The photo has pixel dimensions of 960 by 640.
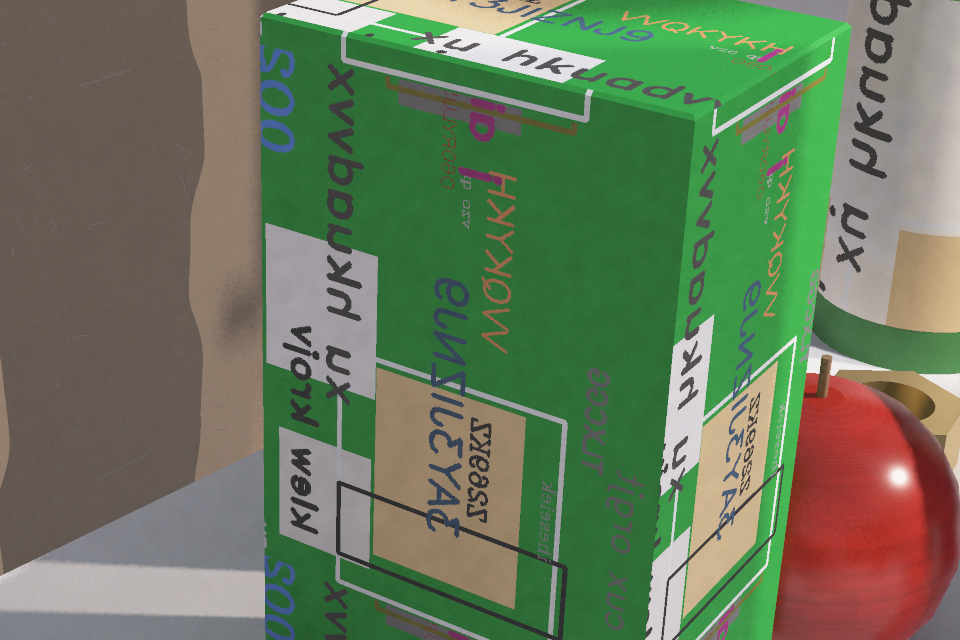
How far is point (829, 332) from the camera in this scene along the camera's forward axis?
621mm

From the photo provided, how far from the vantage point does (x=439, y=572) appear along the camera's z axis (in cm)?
37.4

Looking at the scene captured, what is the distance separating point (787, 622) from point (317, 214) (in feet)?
0.50

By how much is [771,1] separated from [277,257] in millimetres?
3457

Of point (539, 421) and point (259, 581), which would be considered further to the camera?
point (259, 581)

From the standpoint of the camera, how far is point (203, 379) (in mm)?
954

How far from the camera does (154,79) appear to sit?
0.87m

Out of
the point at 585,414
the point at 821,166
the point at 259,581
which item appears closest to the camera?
the point at 585,414

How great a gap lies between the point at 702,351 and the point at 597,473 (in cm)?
2.9

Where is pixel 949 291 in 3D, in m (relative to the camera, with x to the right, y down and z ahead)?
(0.146, -0.009, 0.595)

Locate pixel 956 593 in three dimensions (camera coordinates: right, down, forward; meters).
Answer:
(0.124, 0.071, 0.495)

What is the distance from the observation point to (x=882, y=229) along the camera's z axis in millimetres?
593

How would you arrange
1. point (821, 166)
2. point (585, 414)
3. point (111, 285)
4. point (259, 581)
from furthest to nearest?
point (111, 285) > point (259, 581) > point (821, 166) > point (585, 414)

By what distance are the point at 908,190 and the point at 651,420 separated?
276mm

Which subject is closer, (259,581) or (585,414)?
(585,414)

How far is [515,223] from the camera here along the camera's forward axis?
0.33 meters

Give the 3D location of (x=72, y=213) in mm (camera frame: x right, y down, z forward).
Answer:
(-182, -48, 854)

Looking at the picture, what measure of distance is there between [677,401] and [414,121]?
0.222 ft

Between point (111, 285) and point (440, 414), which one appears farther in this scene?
point (111, 285)

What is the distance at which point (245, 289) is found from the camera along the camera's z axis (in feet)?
3.14

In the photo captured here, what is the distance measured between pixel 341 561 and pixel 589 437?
0.235ft

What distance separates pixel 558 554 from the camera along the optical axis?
1.167 ft

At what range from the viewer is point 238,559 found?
49.6cm
